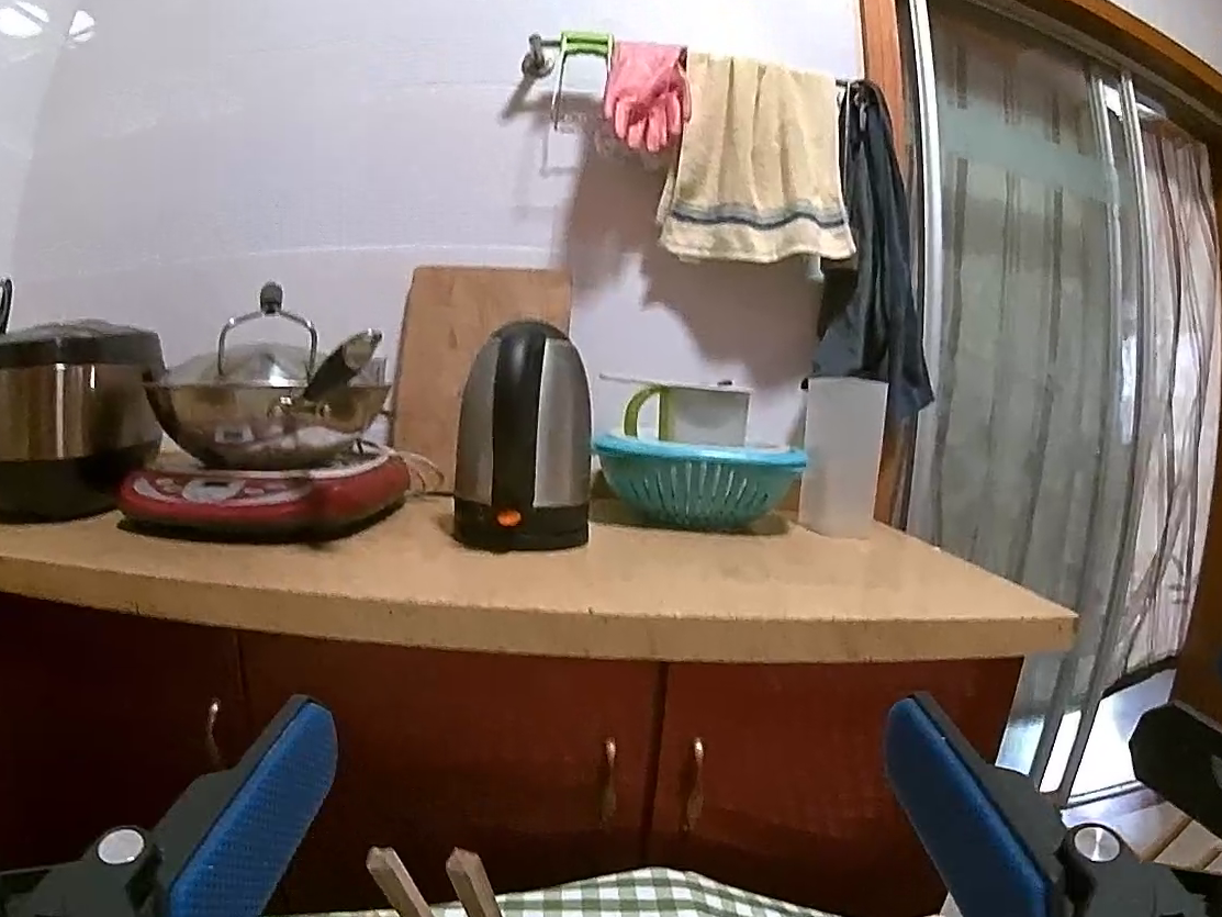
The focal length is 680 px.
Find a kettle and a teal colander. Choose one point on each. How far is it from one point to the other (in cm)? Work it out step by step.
Kettle: at (524, 402), depth ≈ 64.2 cm
Teal colander: at (688, 487), depth ≈ 81.9 cm
Offset across the image ≈ 19.3 cm
Depth offset = 81.9 − 64.2 = 17.7 cm
Straight-line distance = √(offset across the image² + depth offset²) = √(19.3² + 17.7²) = 26.2 cm
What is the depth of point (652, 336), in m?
1.058
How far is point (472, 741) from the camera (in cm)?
54.3
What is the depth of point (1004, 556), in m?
1.457
